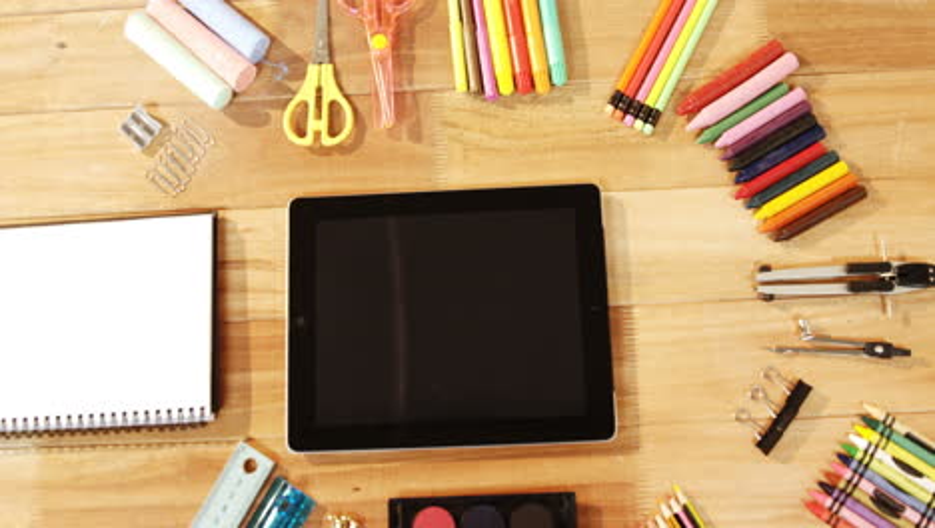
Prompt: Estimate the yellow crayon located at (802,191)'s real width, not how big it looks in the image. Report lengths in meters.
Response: 0.011 m

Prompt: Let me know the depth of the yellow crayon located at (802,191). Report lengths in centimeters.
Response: 87.9 cm

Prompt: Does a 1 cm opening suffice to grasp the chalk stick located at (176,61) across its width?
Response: no

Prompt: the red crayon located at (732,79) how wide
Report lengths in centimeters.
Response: 1.4 cm

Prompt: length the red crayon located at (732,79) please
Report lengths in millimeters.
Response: 96 mm

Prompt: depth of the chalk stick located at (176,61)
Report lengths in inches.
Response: 35.7 in

